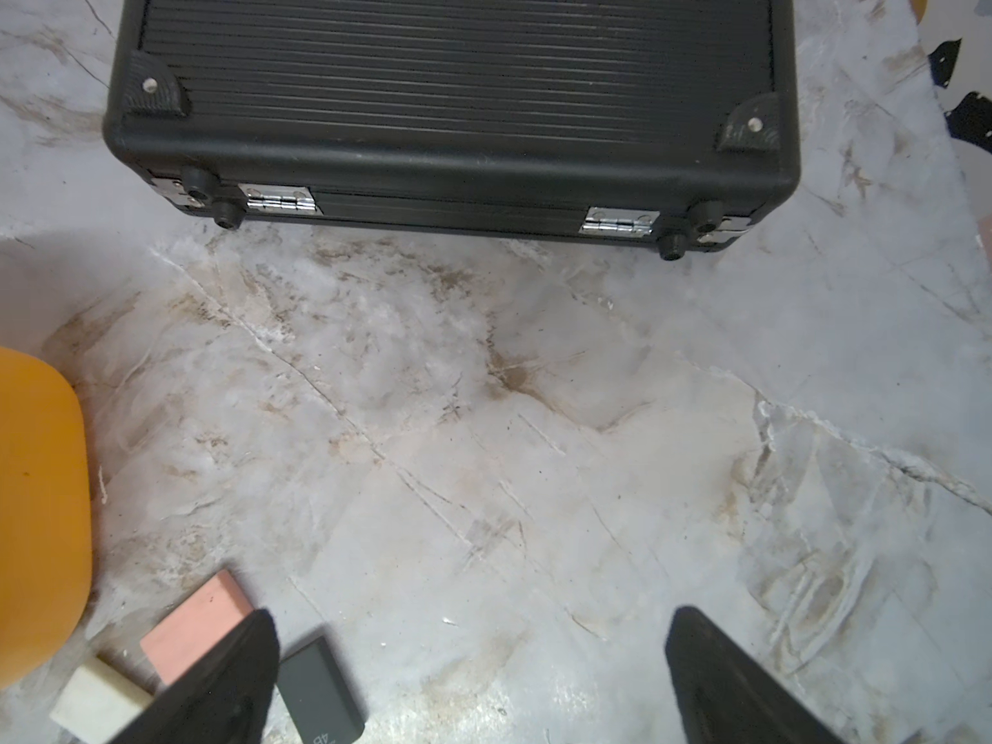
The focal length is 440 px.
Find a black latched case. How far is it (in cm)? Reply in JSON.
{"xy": [546, 119], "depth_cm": 18.1}
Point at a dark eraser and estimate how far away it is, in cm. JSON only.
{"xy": [314, 691], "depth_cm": 20.0}
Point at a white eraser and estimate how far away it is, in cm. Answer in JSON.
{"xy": [99, 702], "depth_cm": 19.8}
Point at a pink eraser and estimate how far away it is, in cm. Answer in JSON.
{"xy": [215, 608], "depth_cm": 20.5}
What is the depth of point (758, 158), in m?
0.179
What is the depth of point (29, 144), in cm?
24.3
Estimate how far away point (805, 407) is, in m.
0.229
